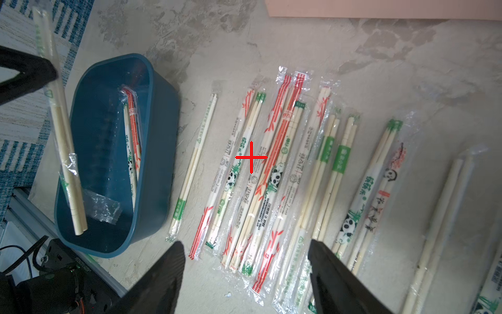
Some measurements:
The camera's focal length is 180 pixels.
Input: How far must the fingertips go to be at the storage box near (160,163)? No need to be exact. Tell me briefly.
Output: Straight-line range from the fingertips to the storage box near (160,163): 7 inches.
